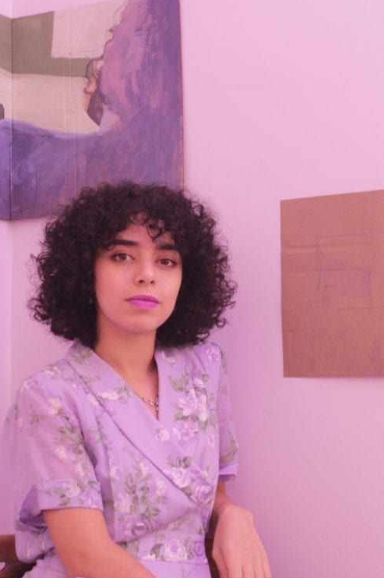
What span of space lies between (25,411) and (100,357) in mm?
163

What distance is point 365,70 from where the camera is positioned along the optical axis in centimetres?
152

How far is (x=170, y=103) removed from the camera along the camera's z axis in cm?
165

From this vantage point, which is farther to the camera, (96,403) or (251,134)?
(251,134)

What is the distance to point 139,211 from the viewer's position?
1.43m

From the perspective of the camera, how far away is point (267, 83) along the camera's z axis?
5.22 ft

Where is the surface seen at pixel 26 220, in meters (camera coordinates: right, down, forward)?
(-0.32, -0.13, 1.76)

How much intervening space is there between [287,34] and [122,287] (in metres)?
0.55

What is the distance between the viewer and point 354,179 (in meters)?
1.51

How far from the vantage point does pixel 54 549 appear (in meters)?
1.31

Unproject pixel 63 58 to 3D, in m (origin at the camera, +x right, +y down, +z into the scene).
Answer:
(-0.25, -0.44, 1.75)

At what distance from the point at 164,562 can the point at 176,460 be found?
15cm

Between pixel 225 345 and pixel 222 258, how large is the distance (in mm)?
170

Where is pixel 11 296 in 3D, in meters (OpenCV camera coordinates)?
(-0.36, 0.01, 1.78)

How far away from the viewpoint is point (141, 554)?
1.31m

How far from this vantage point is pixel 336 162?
1.53 m

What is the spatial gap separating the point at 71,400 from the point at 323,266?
0.49 metres

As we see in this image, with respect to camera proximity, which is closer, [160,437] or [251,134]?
[160,437]

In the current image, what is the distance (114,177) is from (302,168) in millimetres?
358

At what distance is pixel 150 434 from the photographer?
135 cm
